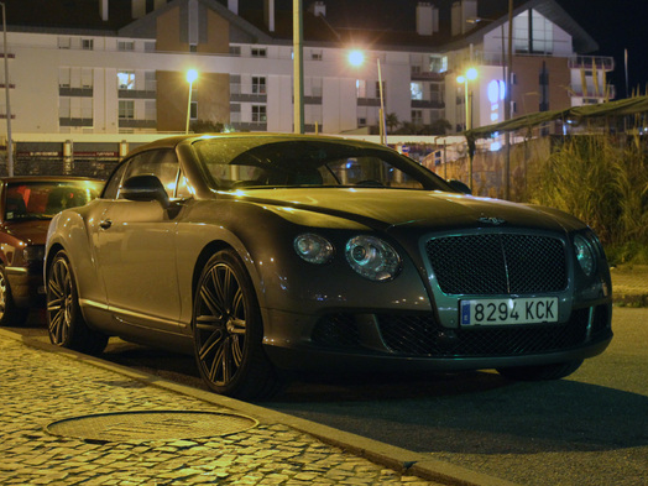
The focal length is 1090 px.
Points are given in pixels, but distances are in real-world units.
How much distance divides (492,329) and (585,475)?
5.05ft

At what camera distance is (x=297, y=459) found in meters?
4.74

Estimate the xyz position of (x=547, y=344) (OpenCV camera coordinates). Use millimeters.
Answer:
(1278, 581, 6248)

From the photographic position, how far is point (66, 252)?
8.94 meters

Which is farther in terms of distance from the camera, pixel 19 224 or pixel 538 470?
pixel 19 224

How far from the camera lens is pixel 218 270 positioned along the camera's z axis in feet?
21.4

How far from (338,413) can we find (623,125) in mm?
17333

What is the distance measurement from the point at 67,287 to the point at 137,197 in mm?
1841

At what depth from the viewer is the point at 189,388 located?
641 cm

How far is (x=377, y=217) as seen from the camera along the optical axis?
20.0ft

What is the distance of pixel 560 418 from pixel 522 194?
15741 millimetres

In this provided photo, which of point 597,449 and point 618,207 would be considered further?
point 618,207

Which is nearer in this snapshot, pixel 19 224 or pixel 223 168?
pixel 223 168

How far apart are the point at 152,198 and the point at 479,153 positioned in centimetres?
2112

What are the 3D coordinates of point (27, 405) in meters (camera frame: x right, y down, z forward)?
(-1.67, 0.91, 6.16)

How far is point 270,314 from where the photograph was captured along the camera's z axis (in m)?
6.03

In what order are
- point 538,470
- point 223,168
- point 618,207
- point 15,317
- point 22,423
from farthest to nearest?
point 618,207 → point 15,317 → point 223,168 → point 22,423 → point 538,470

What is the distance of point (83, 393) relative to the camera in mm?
6498

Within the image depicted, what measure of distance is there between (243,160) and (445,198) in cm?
151

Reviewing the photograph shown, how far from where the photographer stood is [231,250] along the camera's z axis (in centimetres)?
643

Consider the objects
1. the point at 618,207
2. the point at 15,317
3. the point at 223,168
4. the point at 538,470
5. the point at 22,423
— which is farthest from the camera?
the point at 618,207

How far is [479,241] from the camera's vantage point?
19.9ft

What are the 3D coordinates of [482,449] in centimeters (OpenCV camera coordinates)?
(74, 96, 510)
